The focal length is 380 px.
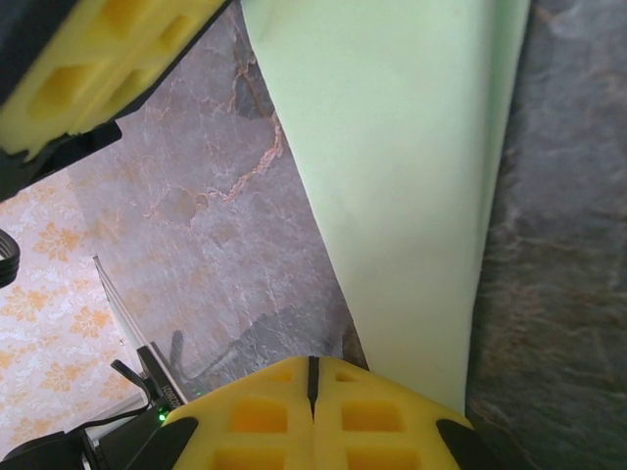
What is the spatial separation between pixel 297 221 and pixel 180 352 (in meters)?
0.213

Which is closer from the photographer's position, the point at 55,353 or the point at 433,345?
the point at 433,345

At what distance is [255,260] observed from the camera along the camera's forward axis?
0.365 ft

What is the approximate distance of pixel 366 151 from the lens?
0.200 ft

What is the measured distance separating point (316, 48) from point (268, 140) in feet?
0.088

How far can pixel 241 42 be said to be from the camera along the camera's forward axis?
0.260 feet

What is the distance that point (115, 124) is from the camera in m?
0.101

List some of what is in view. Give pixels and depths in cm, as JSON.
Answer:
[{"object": "sheet", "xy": [411, 176], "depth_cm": 5.6}]

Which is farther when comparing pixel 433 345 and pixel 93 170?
pixel 93 170

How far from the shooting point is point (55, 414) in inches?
23.29

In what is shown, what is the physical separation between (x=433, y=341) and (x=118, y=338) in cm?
67.2

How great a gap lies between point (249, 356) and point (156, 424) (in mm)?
249

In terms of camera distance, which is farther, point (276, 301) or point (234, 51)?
point (276, 301)

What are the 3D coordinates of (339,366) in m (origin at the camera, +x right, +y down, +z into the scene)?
(0.005, 0.029, 0.083)

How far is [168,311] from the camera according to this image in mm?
242

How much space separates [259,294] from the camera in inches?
4.60

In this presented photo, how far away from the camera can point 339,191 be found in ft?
0.228

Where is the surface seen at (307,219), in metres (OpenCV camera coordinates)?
(-0.002, -0.003, 0.083)
